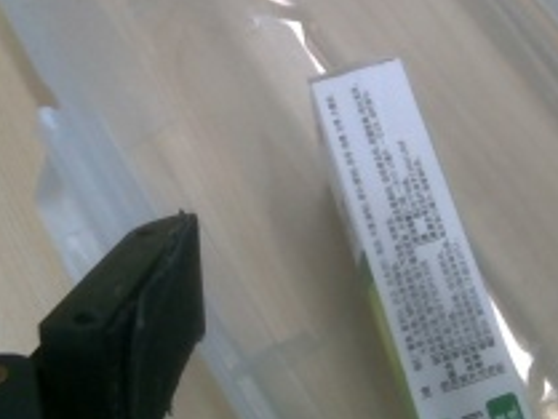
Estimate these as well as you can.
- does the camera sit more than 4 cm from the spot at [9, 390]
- Yes
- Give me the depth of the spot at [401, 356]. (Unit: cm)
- Roughly 14.7 cm
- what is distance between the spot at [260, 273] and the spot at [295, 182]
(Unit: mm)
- Roughly 43 mm
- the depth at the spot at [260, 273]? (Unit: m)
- Roughly 0.251 m
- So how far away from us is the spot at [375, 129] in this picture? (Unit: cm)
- Roughly 16.2 cm
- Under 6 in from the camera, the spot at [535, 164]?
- No
